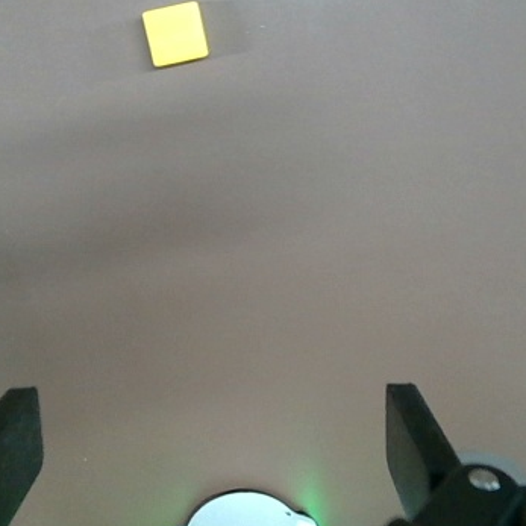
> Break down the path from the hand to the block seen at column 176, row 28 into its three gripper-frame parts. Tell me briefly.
The move is 5.5 centimetres to the left, 15.6 centimetres up and 39.4 centimetres forward.
